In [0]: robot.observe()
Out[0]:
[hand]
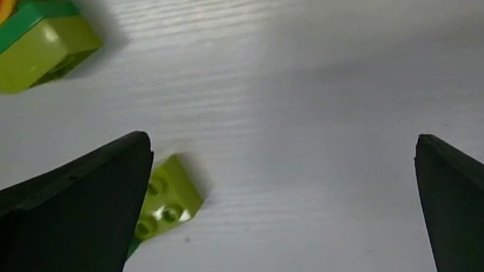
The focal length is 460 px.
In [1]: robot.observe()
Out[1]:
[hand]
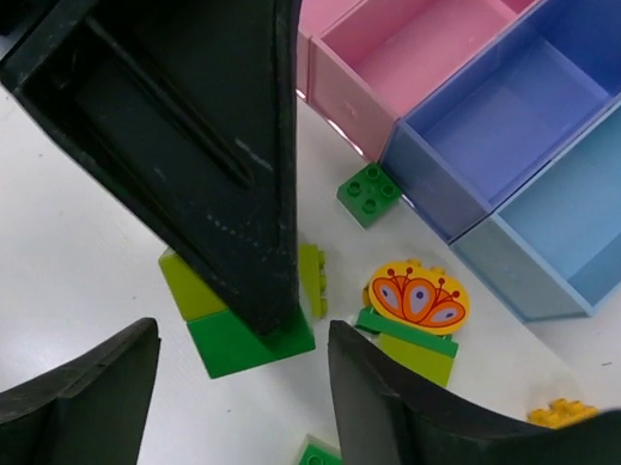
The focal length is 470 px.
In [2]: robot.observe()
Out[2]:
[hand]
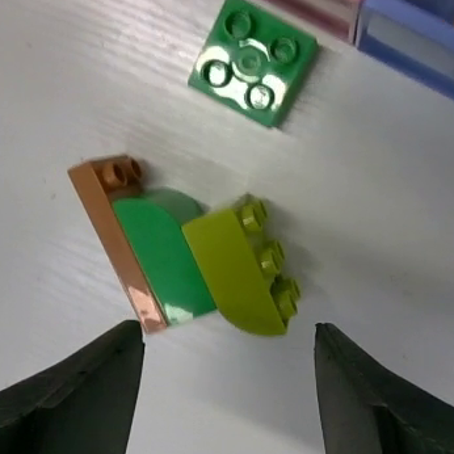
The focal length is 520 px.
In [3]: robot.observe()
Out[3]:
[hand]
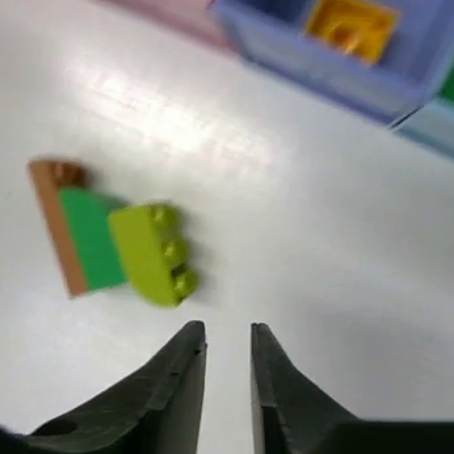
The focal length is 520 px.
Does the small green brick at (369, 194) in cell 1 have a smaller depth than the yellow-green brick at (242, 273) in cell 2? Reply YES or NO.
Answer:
NO.
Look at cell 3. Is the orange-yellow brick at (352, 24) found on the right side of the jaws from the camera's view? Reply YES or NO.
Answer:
YES.
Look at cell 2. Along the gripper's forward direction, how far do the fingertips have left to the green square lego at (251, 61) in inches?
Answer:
Approximately 2.9 inches.
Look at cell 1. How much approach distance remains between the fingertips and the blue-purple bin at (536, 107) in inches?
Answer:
Approximately 9.2 inches.
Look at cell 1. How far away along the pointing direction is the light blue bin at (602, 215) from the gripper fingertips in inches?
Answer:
Approximately 6.2 inches.
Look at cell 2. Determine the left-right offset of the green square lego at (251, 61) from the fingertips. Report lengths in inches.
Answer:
0.3 inches right.
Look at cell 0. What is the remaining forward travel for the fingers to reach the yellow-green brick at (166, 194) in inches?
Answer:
Approximately 0.9 inches.
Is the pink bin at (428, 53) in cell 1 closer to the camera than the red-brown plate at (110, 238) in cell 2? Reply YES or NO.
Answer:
NO.
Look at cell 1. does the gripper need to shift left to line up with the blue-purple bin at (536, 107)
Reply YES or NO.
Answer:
NO.
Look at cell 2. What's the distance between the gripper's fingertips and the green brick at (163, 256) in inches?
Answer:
Approximately 1.6 inches.
